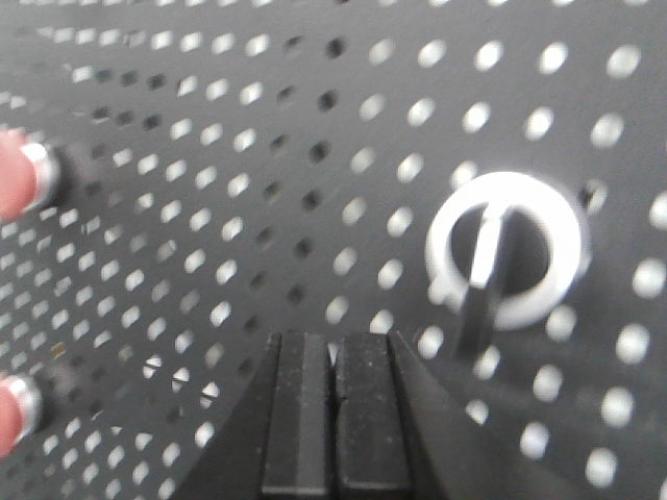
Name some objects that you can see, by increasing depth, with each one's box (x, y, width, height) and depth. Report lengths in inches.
white ring: [425, 172, 165, 158], 4.9 in
black perforated pegboard: [0, 0, 667, 500], 7.2 in
white ring: [21, 143, 39, 70], 9.3 in
white ring: [0, 376, 43, 68], 10.0 in

